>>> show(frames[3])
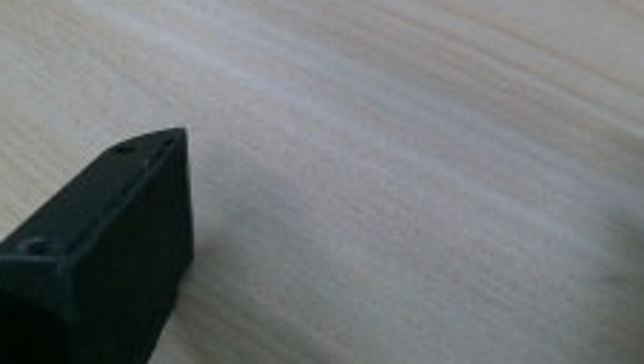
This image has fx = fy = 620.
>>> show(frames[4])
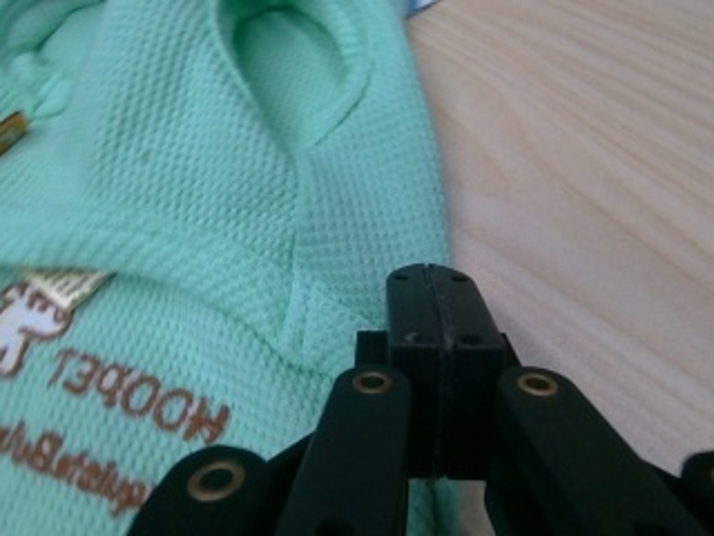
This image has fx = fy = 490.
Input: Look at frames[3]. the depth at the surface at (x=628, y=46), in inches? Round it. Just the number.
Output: 5
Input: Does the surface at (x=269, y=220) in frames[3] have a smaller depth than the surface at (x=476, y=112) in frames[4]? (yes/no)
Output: yes
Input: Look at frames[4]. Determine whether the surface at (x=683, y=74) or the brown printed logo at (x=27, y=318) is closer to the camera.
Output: brown printed logo at (x=27, y=318)
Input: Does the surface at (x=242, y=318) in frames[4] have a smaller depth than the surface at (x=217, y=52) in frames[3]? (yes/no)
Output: yes
